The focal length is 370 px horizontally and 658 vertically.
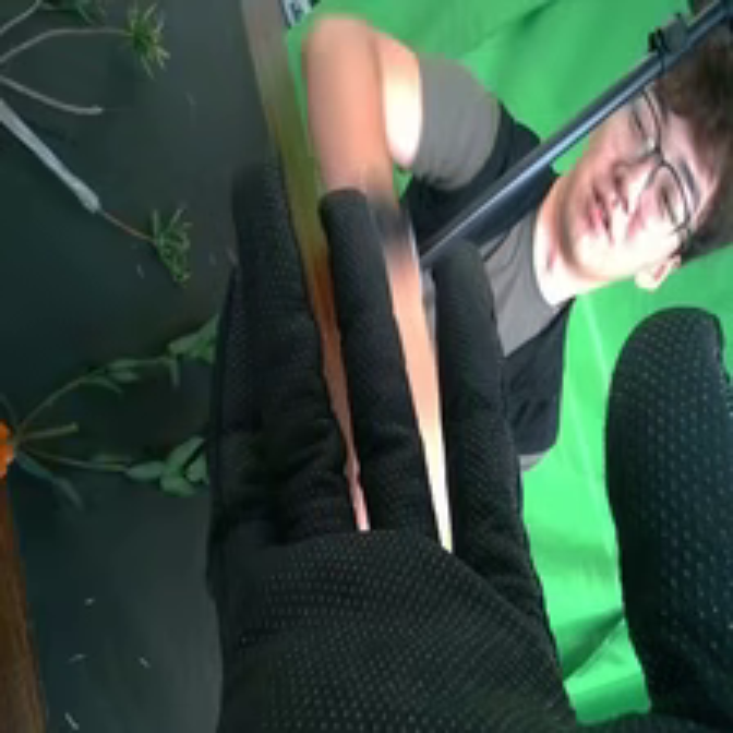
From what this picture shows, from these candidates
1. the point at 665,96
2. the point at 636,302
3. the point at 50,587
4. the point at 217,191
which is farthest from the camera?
the point at 636,302

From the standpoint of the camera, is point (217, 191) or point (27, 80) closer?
point (27, 80)

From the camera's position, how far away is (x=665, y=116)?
0.44 metres

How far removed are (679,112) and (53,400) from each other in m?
0.60

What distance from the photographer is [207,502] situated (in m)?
0.21

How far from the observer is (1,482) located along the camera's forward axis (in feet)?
0.43

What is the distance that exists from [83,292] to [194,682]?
11.9 centimetres

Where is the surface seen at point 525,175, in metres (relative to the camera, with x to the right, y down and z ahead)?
(0.205, -0.141, 0.487)

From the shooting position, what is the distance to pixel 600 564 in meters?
1.28

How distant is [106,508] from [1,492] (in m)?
0.04

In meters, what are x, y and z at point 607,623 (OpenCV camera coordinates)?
(0.820, 0.506, 1.269)

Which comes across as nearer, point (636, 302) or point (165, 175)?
point (165, 175)

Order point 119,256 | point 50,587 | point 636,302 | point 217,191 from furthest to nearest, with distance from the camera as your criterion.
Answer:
1. point 636,302
2. point 217,191
3. point 119,256
4. point 50,587

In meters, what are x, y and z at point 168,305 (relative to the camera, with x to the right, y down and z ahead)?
(-0.121, -0.020, 0.222)

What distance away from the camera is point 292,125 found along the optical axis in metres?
0.59

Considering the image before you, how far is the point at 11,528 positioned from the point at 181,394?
0.295ft

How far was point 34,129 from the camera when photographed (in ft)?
0.56

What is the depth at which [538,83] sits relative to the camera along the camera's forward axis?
1.31 meters

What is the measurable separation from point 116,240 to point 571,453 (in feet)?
4.68

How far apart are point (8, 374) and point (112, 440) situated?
0.04 m

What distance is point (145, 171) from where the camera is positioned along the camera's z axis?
0.23 meters

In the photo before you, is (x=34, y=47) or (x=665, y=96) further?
(x=665, y=96)

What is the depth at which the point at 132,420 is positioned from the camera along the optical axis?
0.18m
